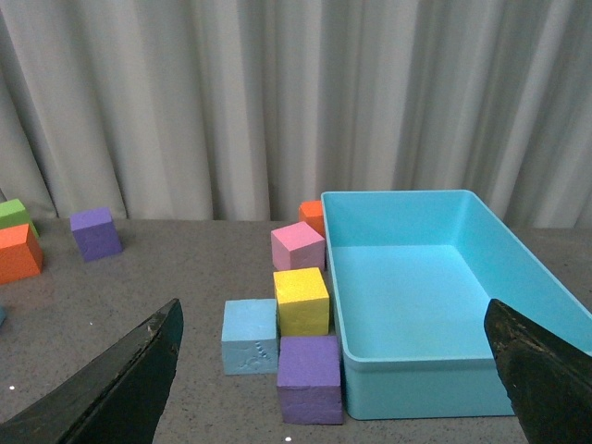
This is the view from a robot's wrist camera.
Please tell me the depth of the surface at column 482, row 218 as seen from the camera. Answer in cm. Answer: 54.5 cm
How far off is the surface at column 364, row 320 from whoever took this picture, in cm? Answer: 47.7 cm
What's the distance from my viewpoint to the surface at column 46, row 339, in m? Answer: 0.457 m
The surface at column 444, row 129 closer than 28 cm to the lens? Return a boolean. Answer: false
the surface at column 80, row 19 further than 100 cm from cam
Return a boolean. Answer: false
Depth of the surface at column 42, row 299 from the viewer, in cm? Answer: 52.3 cm
